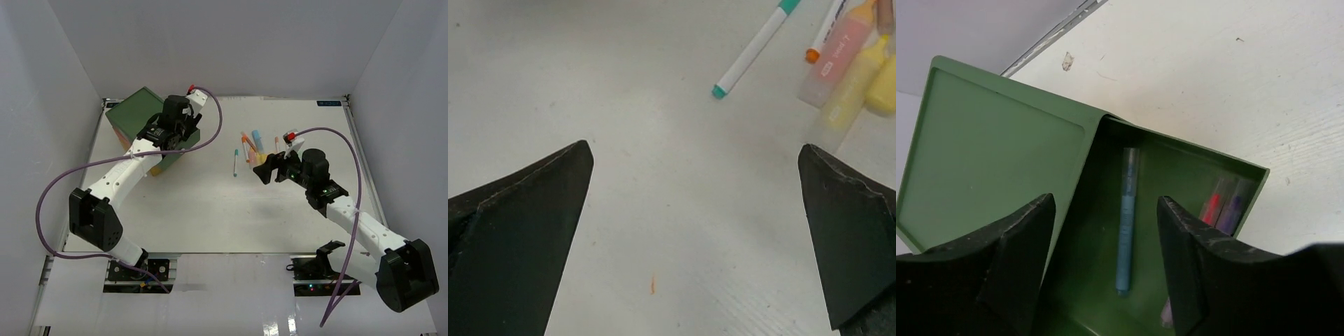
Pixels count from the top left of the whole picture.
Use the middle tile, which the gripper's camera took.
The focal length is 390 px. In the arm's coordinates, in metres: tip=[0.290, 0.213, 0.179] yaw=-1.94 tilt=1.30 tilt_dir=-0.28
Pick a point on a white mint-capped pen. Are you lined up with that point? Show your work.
White mint-capped pen: pixel (758, 41)
Going straight down, the gripper lands at: (767, 213)
Error right in the picture ≈ 0.001 m
Error up in the picture ≈ 0.142 m
Picture right, in the arm's axes = (cos(yaw), sin(yaw)) = (cos(-1.94), sin(-1.94)) = (-0.361, -0.933)
Picture up, in the arm's axes = (-sin(yaw), cos(yaw)) = (0.933, -0.361)
Move = error right × picture right + error up × picture up = 0.001 × (-0.361, -0.933) + 0.142 × (0.933, -0.361) = (0.132, -0.052) m
Target = tip + move = (0.290, 0.213) + (0.132, -0.052) = (0.422, 0.161) m
Length of the move = √(0.132² + (-0.052)²) = 0.142 m
Lined up (within 0.02 m)? 0.142 ≥ 0.02, so no
